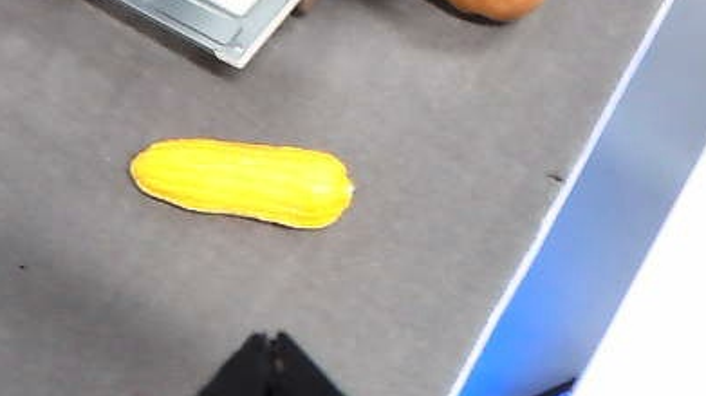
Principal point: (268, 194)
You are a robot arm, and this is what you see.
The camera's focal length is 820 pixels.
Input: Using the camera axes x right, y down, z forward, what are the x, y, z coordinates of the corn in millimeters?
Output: (-15, -9, 470)
